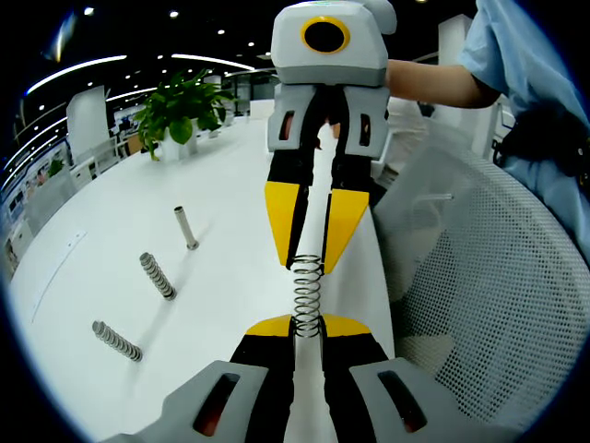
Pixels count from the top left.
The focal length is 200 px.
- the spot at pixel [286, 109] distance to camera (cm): 12.1
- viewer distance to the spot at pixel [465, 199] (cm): 16.7
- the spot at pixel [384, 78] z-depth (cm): 10.0
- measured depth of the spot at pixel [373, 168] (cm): 11.0
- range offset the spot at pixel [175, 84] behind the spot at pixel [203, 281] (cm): 19.1
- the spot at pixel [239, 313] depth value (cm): 16.2
